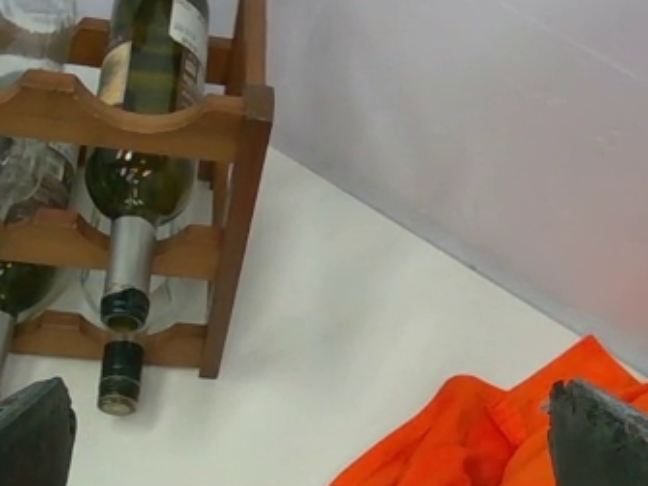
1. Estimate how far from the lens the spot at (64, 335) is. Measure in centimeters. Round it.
Approx. 61 cm.
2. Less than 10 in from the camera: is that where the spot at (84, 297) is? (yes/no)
No.
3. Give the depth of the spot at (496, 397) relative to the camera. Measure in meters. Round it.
Approx. 0.68 m.
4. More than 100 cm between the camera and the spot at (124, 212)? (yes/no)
No.
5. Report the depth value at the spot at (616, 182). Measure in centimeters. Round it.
Approx. 68 cm.
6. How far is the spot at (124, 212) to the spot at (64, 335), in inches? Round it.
Approx. 5 in.
